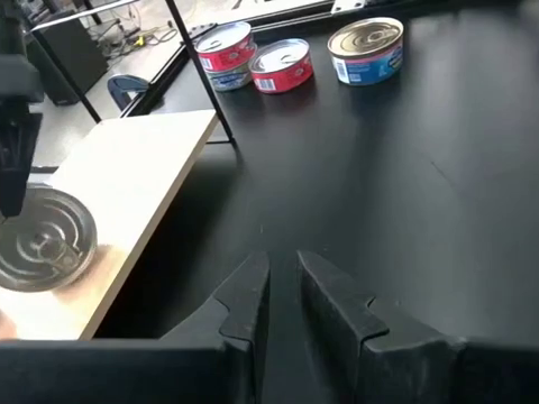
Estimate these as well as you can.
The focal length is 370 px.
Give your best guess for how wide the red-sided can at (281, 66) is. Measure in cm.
Around 7.8 cm
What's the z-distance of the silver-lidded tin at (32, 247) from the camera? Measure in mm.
Around 298 mm
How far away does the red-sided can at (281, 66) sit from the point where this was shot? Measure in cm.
Around 48.1 cm
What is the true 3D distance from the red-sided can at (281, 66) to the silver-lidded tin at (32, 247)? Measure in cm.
Around 36.0 cm
